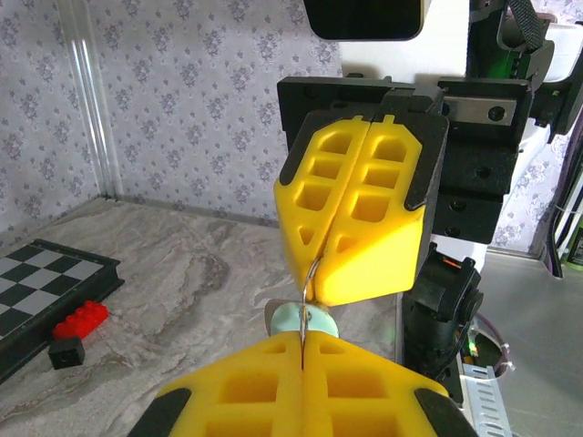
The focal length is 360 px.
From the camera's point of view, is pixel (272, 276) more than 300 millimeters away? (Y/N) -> Y
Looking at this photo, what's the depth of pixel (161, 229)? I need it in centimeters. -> 74.7 centimeters
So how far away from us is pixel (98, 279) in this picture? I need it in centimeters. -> 54.3 centimeters
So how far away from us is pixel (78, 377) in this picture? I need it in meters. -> 0.431 meters
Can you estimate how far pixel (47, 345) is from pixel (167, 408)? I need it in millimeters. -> 528 millimeters
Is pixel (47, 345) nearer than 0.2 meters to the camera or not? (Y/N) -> N
